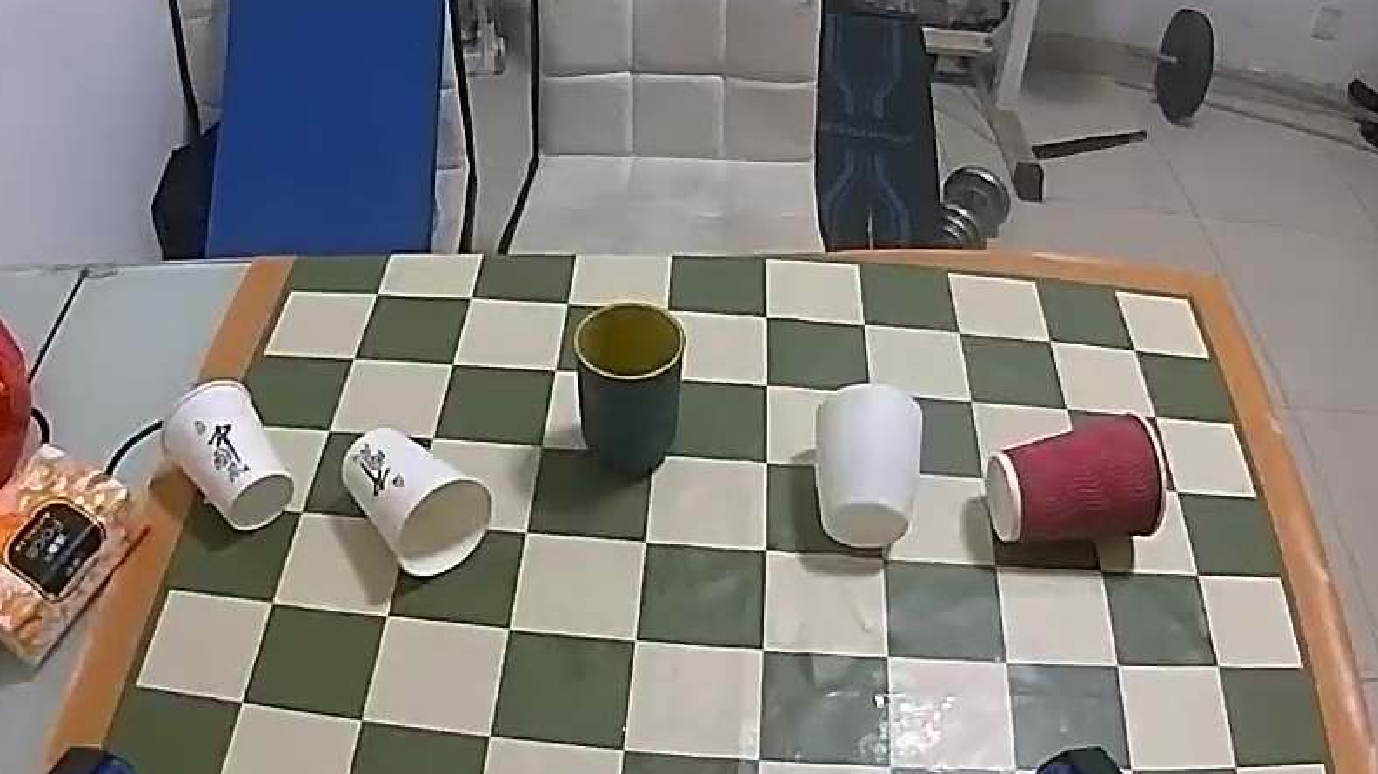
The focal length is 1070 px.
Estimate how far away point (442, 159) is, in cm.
145.6
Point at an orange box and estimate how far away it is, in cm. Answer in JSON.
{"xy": [47, 552], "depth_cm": 65.7}
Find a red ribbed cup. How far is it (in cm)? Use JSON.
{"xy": [1074, 479], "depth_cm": 65.3}
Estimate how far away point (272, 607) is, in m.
0.691
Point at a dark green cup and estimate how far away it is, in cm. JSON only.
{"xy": [630, 387], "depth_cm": 68.3}
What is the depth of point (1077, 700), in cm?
62.1
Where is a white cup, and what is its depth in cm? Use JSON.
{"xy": [865, 465], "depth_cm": 67.3}
